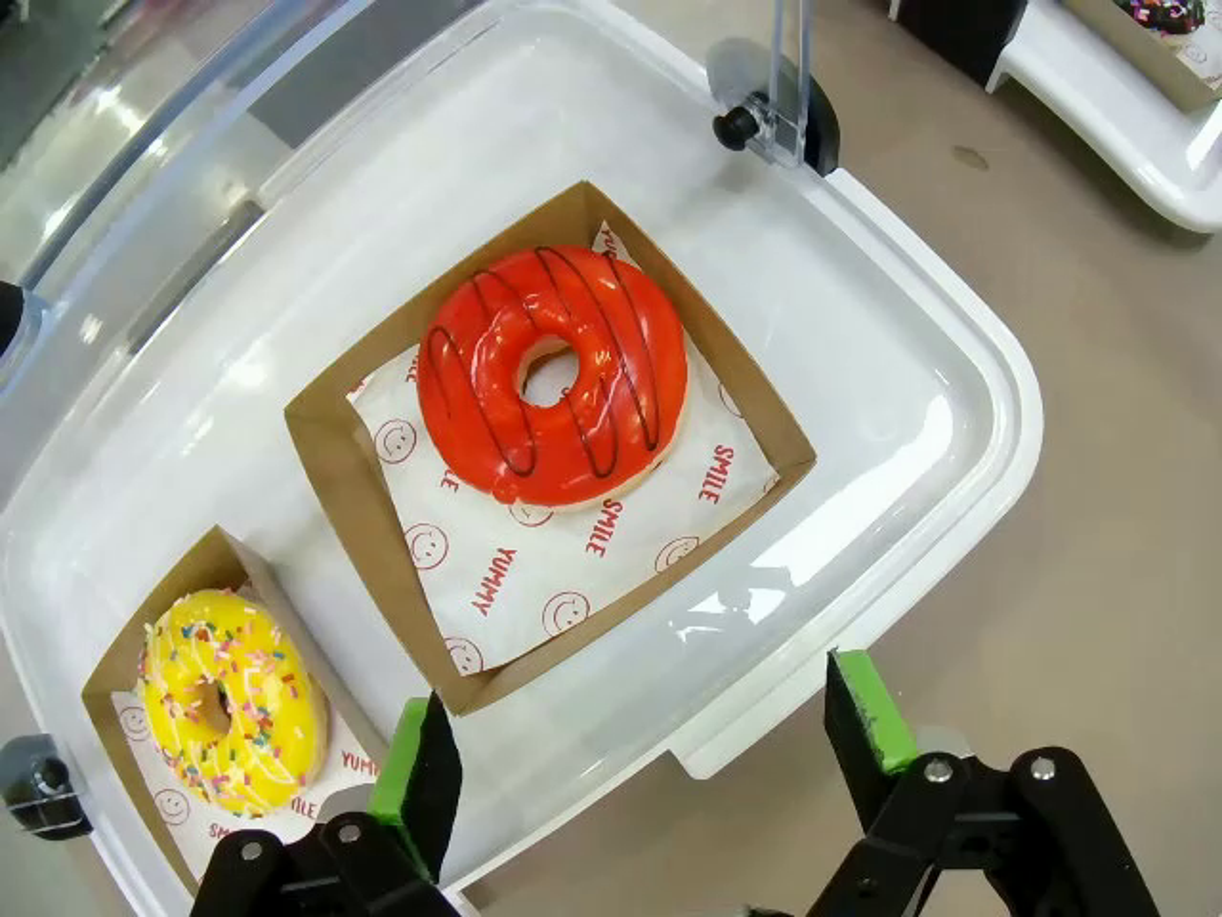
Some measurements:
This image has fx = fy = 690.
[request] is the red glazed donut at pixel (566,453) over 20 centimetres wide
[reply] nope
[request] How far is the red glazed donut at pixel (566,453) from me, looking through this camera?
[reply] 21.4 centimetres
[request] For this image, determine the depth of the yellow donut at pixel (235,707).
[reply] 22.2 centimetres
